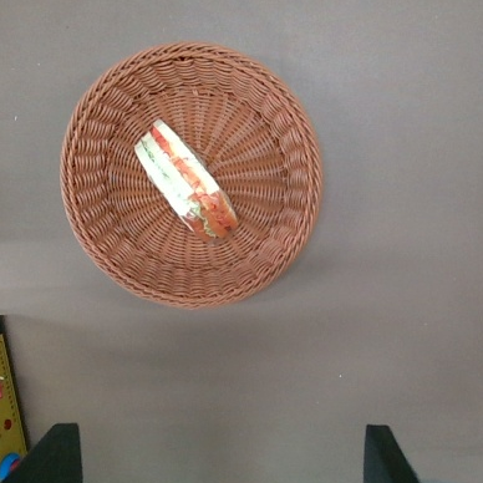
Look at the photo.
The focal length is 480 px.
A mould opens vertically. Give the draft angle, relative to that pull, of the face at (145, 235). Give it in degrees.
~86 deg
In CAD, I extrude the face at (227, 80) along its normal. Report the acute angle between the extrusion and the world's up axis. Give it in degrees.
~59 deg
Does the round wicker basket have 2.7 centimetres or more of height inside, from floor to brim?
Yes
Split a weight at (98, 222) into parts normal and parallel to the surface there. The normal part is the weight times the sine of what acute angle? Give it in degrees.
~28 deg
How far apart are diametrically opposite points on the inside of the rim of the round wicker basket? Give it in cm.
~27.3 centimetres
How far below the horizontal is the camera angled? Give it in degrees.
~79 deg
